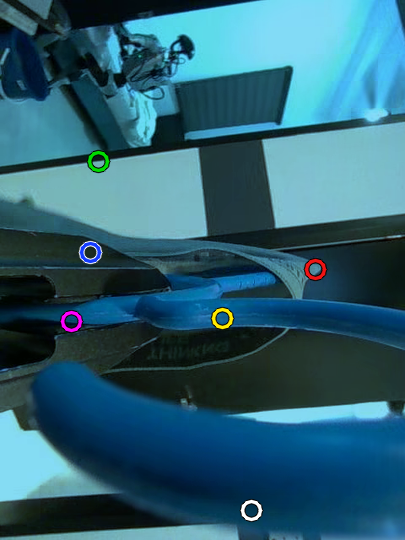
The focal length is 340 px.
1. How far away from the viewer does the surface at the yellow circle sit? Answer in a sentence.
The camera is separated from the surface at the yellow circle by 7.2 cm.
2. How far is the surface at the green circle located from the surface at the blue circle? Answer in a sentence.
The surface at the green circle and the surface at the blue circle sit about 111.4 cm from each other.
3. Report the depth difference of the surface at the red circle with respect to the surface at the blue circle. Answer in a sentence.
The depth gap between the surface at the blue circle and the farther surface at the red circle is 8.5 cm.
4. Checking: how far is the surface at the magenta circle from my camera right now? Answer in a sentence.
The surface at the magenta circle has a depth from the camera of 6.6 cm.
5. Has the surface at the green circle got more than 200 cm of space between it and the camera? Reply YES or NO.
NO.
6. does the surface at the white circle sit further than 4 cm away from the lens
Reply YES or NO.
YES.
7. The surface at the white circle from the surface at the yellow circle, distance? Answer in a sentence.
distance from the surface at the white circle to the surface at the yellow circle is roughly 3.3 cm
